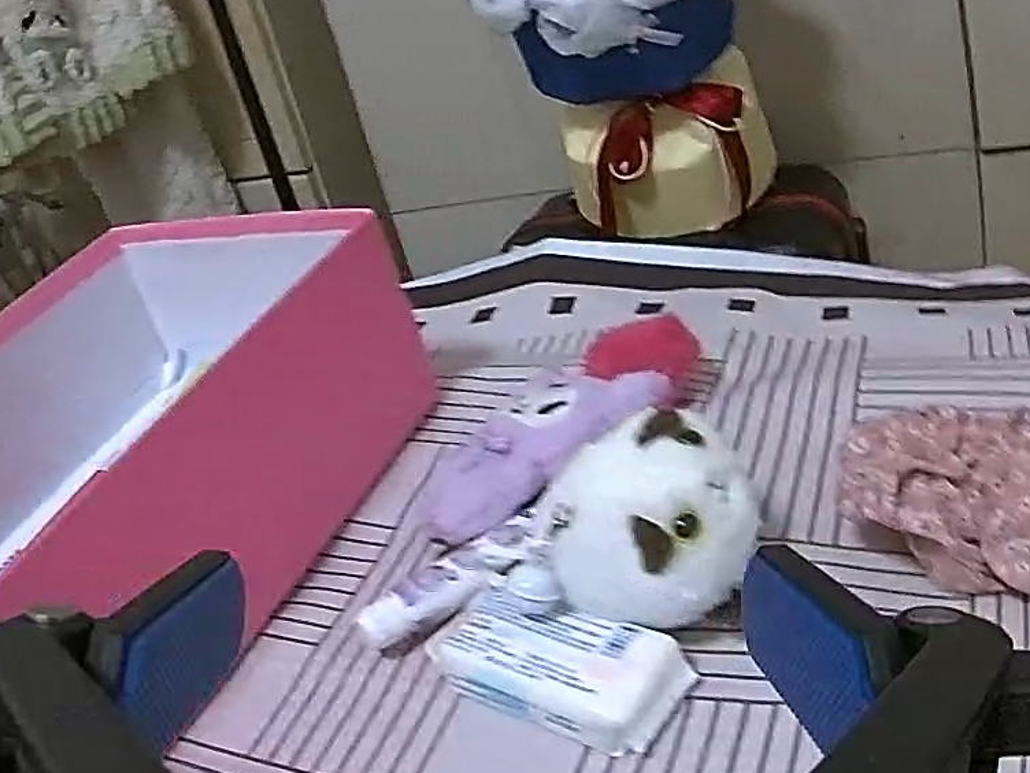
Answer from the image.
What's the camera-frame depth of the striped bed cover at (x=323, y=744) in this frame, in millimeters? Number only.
357

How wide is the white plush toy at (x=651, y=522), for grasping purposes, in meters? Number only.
0.075

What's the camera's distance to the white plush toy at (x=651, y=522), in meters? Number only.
0.331

